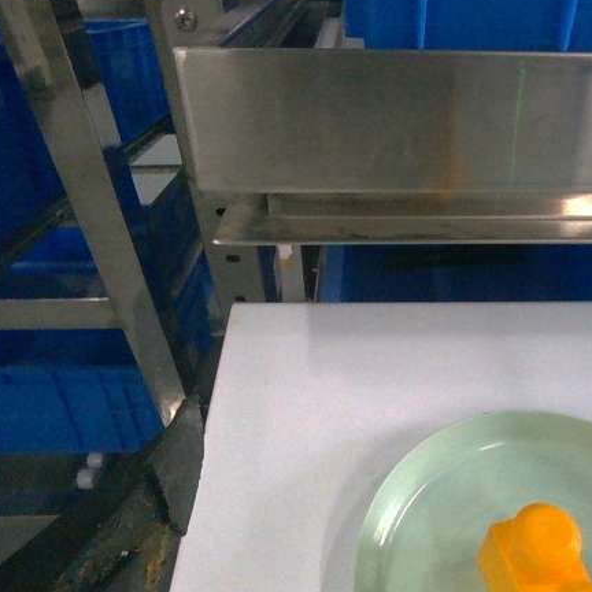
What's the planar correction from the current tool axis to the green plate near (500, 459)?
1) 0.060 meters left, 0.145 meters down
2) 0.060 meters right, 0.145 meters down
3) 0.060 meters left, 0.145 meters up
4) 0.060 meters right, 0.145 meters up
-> 2
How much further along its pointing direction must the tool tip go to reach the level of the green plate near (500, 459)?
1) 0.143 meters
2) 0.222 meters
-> 1
